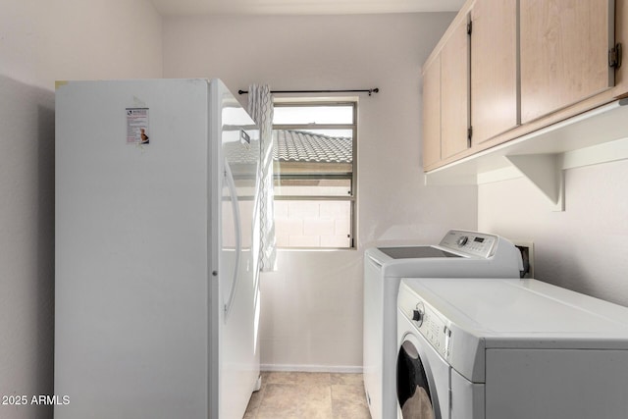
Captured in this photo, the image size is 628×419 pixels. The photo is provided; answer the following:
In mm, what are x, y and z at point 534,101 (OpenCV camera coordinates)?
(761, -373, 1208)

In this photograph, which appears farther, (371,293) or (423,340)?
(371,293)

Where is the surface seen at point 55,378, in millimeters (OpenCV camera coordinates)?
(-1106, 722, 1496)

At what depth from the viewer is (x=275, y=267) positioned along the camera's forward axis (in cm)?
264

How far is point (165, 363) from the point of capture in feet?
4.90

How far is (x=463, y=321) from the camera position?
96 cm

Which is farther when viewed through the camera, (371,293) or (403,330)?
(371,293)

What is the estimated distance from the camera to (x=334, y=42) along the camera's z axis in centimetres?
269

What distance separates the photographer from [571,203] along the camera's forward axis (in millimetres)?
1597

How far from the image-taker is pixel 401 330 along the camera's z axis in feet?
4.79

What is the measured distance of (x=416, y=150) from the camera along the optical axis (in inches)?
106

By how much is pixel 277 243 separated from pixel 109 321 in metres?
1.47

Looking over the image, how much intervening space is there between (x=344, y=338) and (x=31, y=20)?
2617 mm

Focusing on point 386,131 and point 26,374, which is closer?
point 26,374

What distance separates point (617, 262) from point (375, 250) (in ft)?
3.67

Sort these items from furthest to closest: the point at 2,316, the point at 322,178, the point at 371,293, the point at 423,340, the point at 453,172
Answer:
the point at 322,178 → the point at 453,172 → the point at 371,293 → the point at 2,316 → the point at 423,340

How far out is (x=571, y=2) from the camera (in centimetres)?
101

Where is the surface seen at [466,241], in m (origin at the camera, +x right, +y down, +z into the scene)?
(0.88, 0.19, 2.01)

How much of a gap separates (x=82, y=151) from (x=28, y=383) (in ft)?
3.34

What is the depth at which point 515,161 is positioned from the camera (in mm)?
1655

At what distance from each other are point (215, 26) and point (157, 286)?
84.6 inches

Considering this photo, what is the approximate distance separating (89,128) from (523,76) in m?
1.74

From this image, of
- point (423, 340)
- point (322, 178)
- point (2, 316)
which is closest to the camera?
point (423, 340)
